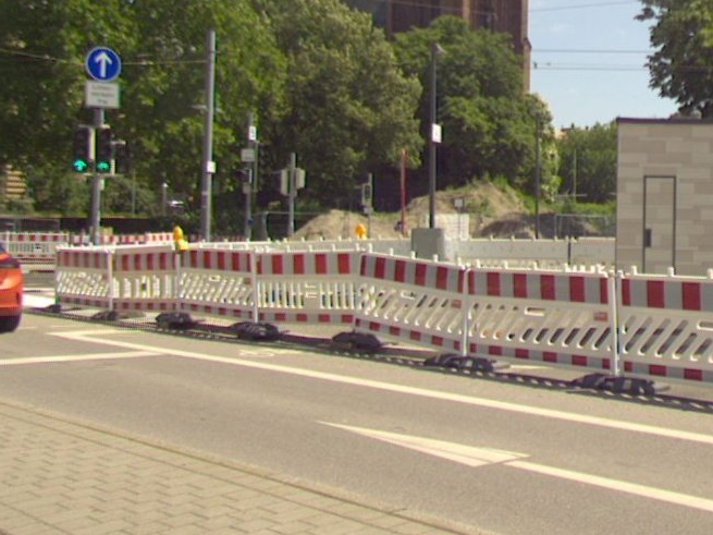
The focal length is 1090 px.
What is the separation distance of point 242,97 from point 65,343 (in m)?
45.2

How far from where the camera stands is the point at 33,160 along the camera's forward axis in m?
66.4

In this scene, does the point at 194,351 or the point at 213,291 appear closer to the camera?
the point at 194,351

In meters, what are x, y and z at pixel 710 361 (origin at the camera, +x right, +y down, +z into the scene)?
(4.35, 1.15, 13.00)

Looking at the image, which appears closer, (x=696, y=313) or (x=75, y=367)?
(x=696, y=313)

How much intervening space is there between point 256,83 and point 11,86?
11.6m

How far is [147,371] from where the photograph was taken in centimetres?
1143

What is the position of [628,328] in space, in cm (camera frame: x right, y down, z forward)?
(367, 82, 1440)

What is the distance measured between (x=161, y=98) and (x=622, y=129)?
1776 inches

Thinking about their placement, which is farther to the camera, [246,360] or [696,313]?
[246,360]

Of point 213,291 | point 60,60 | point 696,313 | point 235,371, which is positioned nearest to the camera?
point 696,313

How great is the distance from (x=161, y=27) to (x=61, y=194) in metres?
22.6

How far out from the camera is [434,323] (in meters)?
18.2

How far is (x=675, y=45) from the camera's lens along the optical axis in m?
51.0

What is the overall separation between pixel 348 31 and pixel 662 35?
21.8 meters

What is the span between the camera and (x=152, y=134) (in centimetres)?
5743

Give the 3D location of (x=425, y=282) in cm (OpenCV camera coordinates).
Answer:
(78, 17, 1232)

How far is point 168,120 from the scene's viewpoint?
58221 millimetres

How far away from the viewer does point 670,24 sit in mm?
50253

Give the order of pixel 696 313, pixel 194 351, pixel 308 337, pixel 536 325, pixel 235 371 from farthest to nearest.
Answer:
pixel 536 325 → pixel 308 337 → pixel 194 351 → pixel 235 371 → pixel 696 313

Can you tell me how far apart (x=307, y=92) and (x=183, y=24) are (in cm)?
901

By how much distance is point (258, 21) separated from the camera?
64208 mm

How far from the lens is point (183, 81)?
5834 cm
